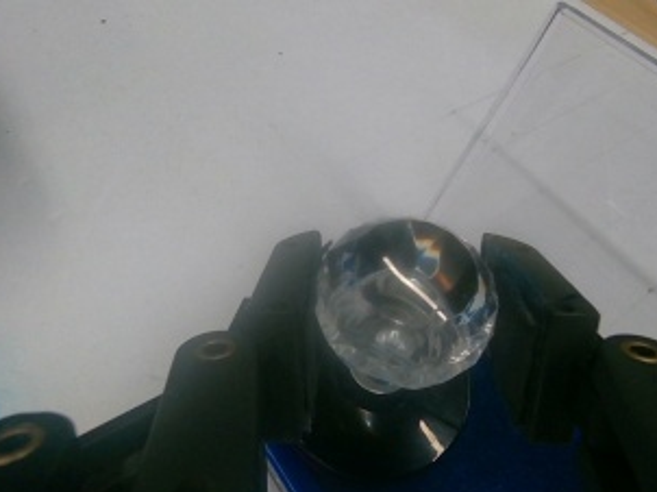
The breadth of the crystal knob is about 3 centimetres.
